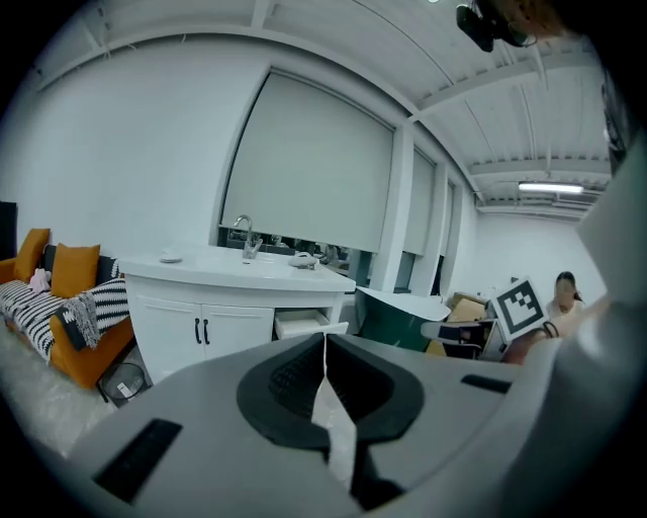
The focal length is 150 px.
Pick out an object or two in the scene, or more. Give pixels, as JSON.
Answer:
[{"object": "drawer", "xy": [304, 325]}]

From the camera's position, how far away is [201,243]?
33.10 inches

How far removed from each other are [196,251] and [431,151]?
3058mm

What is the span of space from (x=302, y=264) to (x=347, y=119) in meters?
1.60

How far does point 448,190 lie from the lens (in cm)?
230.5

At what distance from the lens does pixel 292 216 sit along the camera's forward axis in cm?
125.8

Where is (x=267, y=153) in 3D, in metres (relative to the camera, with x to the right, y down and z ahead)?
(-0.462, -0.877, 1.075)

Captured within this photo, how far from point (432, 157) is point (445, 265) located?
76.26 inches

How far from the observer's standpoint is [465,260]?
254.4 cm

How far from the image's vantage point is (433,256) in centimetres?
200.9

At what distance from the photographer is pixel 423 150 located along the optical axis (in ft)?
5.88

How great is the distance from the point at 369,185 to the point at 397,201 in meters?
0.36

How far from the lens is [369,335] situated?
3.619 feet

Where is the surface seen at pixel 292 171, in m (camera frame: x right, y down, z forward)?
(-0.261, -0.750, 1.188)

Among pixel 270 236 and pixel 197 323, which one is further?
pixel 270 236

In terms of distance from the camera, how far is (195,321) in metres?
0.49

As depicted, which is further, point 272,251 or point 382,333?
point 272,251

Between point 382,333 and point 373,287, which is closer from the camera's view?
point 382,333
